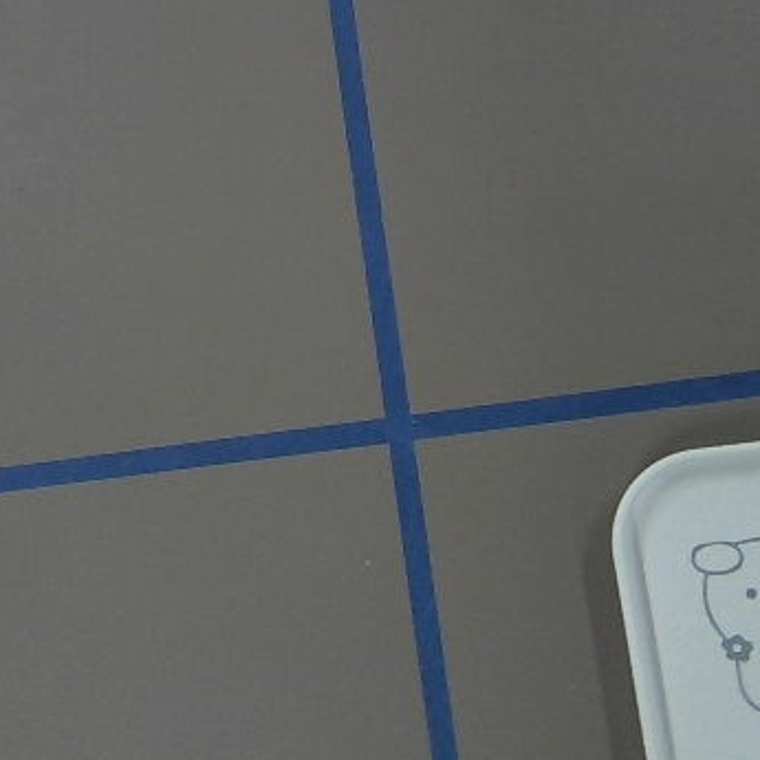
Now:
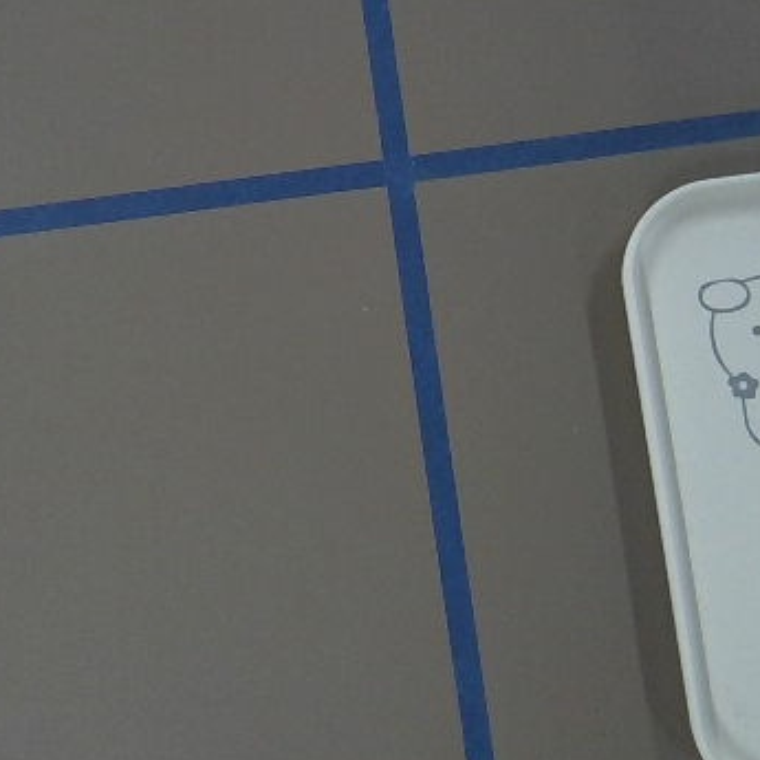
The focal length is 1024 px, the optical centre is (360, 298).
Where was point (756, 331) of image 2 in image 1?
[750, 594]
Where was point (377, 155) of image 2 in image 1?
[380, 413]
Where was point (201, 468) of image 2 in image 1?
[214, 713]
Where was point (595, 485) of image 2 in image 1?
[590, 744]
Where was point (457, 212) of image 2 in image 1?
[455, 470]
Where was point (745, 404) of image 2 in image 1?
[739, 667]
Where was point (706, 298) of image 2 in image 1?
[698, 560]
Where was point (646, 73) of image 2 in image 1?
[639, 336]
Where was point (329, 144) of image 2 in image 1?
[335, 403]
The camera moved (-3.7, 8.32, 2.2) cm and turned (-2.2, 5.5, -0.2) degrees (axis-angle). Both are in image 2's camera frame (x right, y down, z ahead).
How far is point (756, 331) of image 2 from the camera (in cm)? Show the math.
Match in image 1: (750, 594)
Lens distortion: small
Corrected for the turn = (750, 594) rotated by (2.2, -5.5, 0.2) degrees = (637, 545)
Disparity in y = 545 - 331 = 214 px
Pixels from centre = 545 - 298 = 247 px
Depth = (focal length * move down - pixels from centre * move ahead) / disparity = (1024 * 8.32 - 247 * 2.2) / 214 = (8519.68 - 543.4) / 214 = 7976.28 / 214 = 37.3 cm
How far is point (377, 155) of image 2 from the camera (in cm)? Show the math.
Match in image 1: (380, 413)
Lens distortion: small
Corrected for the turn = (380, 413) rotated by (2.2, -5.5, 0.2) degrees = (281, 373)
Disparity in y = 373 - 155 = 218 px
Pixels from centre = 373 - 298 = 75 px
Depth = (focal length * move down - pixels from centre * move ahead) / disparity = (1024 * 8.32 - 75 * 2.2) / 218 = (8519.68 - 165) / 218 = 8354.68 / 218 = 38.3 cm
